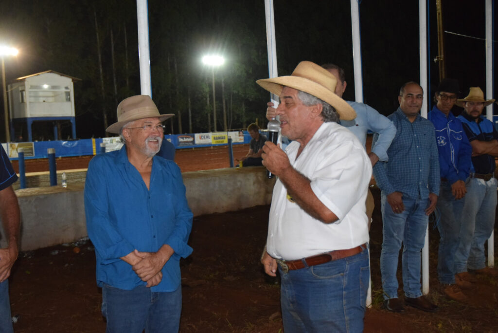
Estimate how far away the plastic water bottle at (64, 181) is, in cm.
925.0
